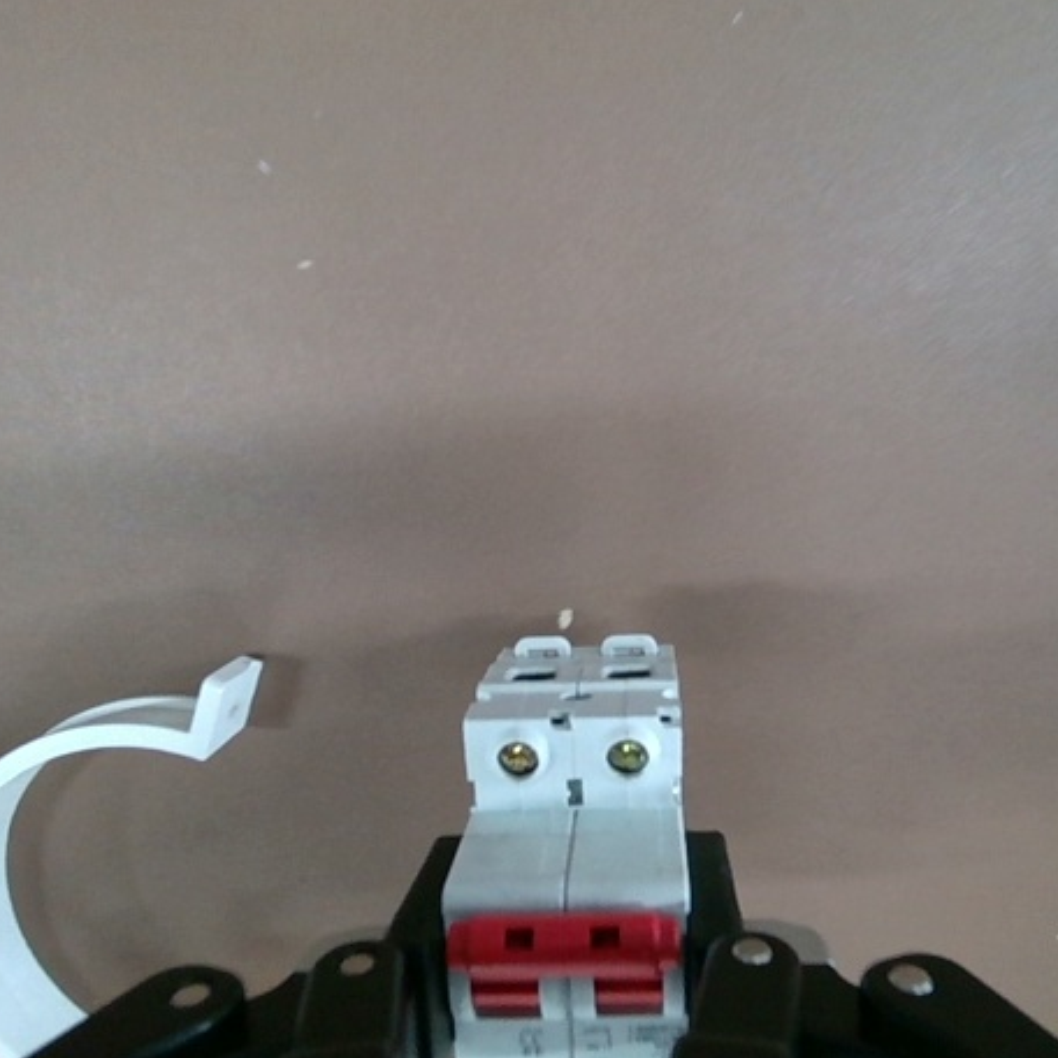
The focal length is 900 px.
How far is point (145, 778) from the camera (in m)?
0.246
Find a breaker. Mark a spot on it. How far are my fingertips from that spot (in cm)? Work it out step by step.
Where the fingertips would meet: at (577, 880), depth ≈ 16.4 cm
Breaker: at (567, 887), depth ≈ 13.3 cm
Forward = object depth − fingertip depth = 13.3 − 16.4 = -3.1 cm
Right of the fingertips ≈ 0.1 cm
Down from the fingertips ≈ -1.0 cm
Distance = √(forward² + right² + down²) = √((-3.1)² + 0.1² + (-1.0)²) = 3.3 cm
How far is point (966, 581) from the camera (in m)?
0.222
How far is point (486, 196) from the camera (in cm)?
20.9
